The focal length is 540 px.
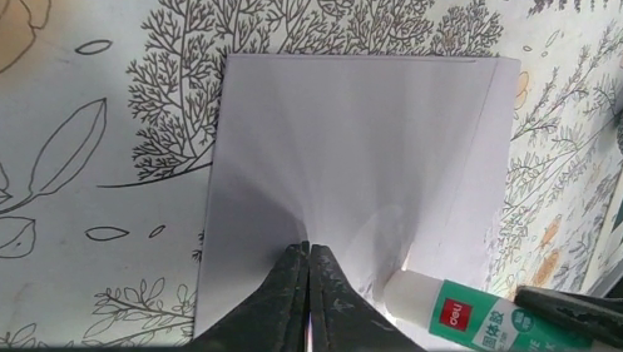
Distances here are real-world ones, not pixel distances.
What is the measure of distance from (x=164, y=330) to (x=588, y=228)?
0.318 meters

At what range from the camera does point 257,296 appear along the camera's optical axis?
10.2 centimetres

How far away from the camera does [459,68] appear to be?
0.551ft

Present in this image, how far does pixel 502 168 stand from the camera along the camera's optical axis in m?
0.220

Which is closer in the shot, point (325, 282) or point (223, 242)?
point (325, 282)

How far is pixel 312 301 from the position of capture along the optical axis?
0.335 ft

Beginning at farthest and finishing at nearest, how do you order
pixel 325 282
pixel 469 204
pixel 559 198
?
pixel 559 198 → pixel 469 204 → pixel 325 282

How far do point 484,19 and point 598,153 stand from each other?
17.9cm

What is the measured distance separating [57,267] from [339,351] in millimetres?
60

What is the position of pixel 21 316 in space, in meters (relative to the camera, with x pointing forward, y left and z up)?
(0.102, 0.055, -0.027)

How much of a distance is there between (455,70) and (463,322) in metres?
0.080

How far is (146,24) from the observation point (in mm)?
95

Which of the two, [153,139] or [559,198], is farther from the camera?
[559,198]

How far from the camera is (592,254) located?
39.6 centimetres

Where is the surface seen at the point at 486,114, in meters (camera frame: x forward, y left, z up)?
(0.193, -0.063, 0.022)

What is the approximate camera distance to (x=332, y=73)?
0.131m

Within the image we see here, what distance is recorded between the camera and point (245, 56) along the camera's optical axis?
0.112m

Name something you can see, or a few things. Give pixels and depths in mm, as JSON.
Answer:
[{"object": "envelope", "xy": [357, 144], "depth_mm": 149}]
